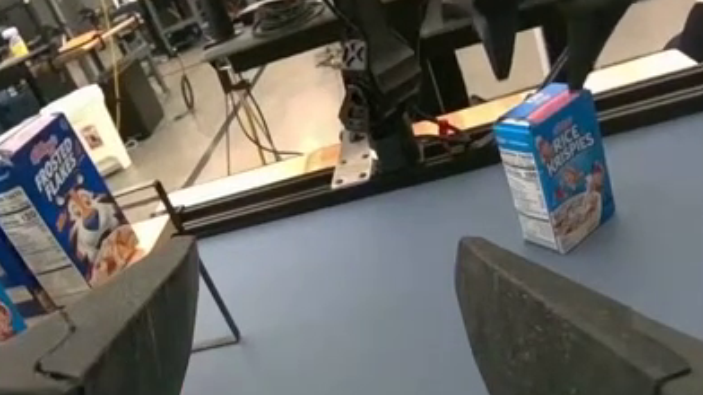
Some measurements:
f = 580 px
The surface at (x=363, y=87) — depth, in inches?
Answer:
About 25.5 in
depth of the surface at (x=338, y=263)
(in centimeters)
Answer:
About 61.0 cm
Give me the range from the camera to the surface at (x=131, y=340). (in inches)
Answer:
About 2.7 in
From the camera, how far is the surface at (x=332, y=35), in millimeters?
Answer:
About 1071 mm
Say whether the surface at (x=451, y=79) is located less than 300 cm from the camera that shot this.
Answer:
Yes
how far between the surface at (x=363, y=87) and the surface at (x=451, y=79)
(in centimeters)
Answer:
About 74.3 cm
